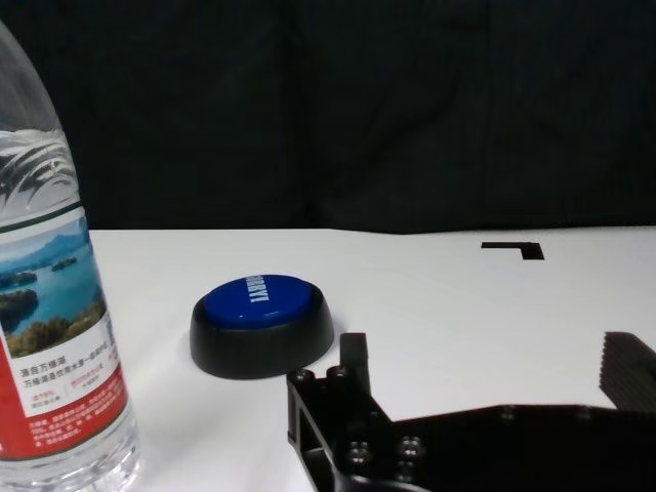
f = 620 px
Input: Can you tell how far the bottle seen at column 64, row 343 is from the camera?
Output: Approximately 23.0 cm.
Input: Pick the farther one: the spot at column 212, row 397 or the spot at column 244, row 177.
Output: The spot at column 244, row 177.
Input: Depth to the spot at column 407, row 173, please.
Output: Approximately 55.2 cm.
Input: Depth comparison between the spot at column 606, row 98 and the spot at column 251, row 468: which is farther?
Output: The spot at column 606, row 98.
